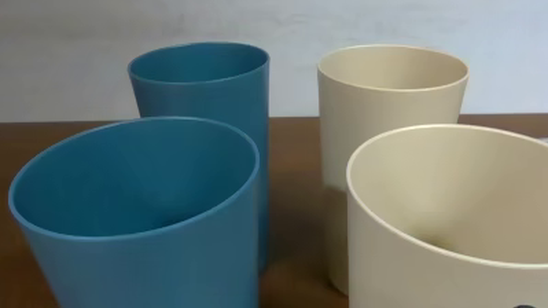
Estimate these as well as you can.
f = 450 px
> What's the distance from my viewpoint to point [257, 65]? [mm] Roughly is fine. Return JSON.
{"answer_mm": 311}
> What's the distance from my viewpoint to point [547, 231]? [mm] Roughly is fine. Return JSON.
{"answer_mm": 171}
> What's the distance from my viewpoint to point [480, 14]? [mm] Roughly is fine. Return JSON.
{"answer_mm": 553}
> What's the distance from my viewpoint to point [280, 8]? [mm] Roughly is fine. Return JSON.
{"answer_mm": 566}
> What's the distance from my viewpoint to point [221, 211]? [mm] Roughly is fine. Return JSON.
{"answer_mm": 145}
> What's the distance from my viewpoint to point [84, 169]? [mm] Roughly is fine. Return JSON.
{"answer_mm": 195}
> please estimate depth for point [463, 246]
[mm] Roughly is fine. Return JSON.
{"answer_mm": 208}
